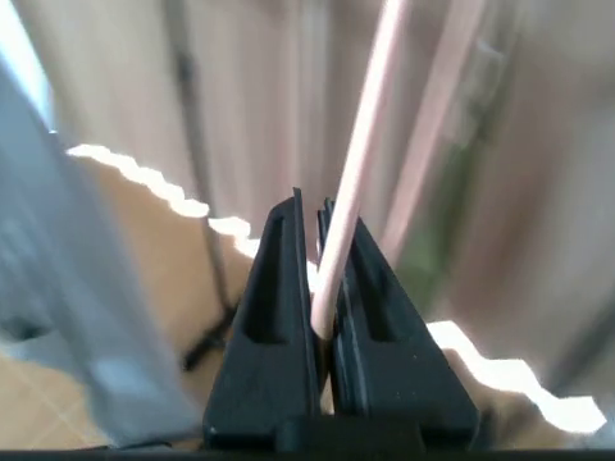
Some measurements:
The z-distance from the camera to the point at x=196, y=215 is 1.506m.
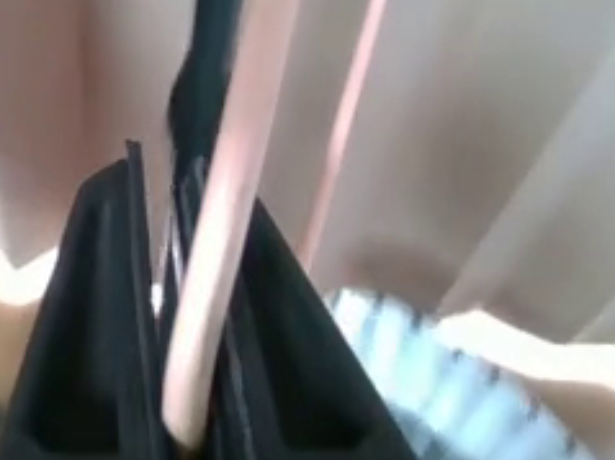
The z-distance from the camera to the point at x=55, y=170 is 0.974m.
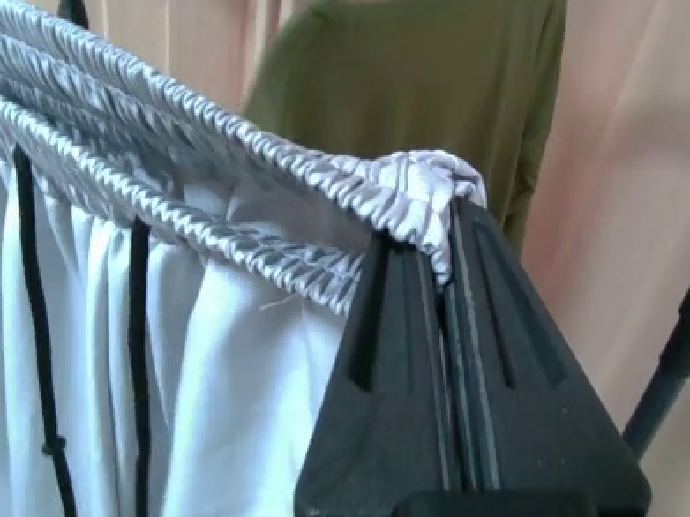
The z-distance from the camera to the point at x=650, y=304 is 0.716m.
